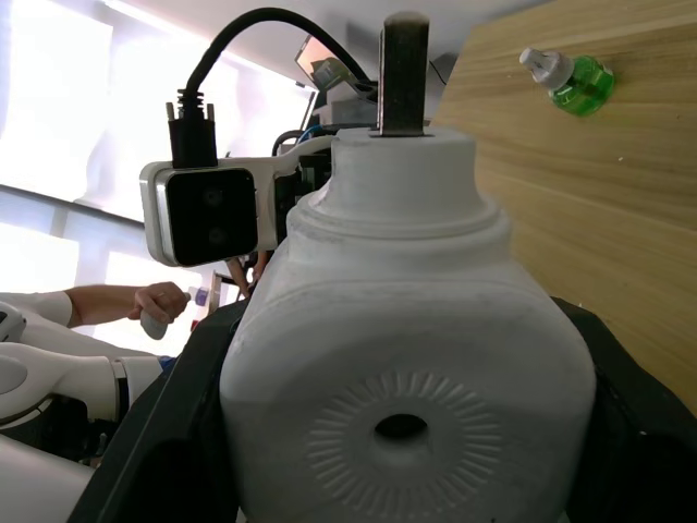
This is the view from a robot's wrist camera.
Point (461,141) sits 6.5 centimeters from the camera.
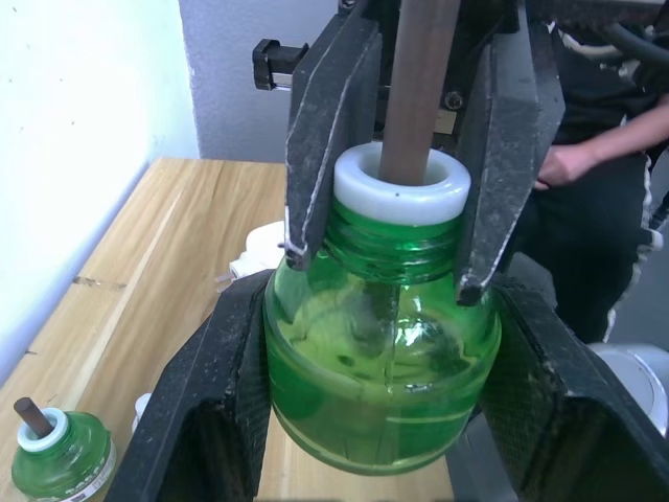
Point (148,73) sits 50.2 centimeters from the camera.
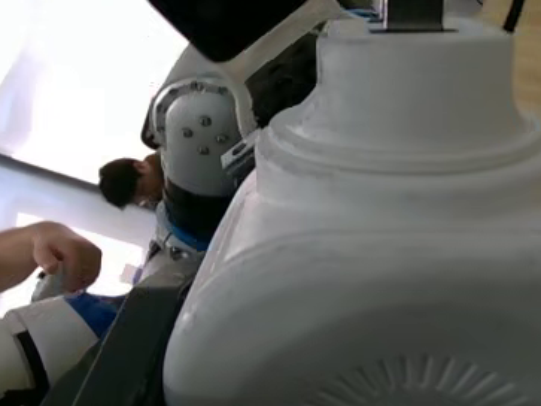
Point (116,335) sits 7.5 centimeters from the camera.
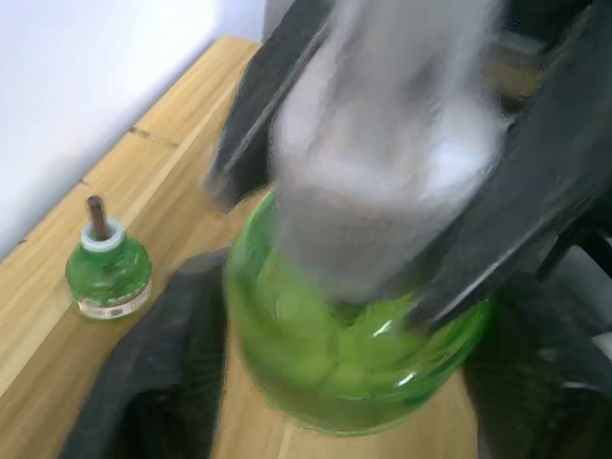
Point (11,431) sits 19.8 centimeters from the camera.
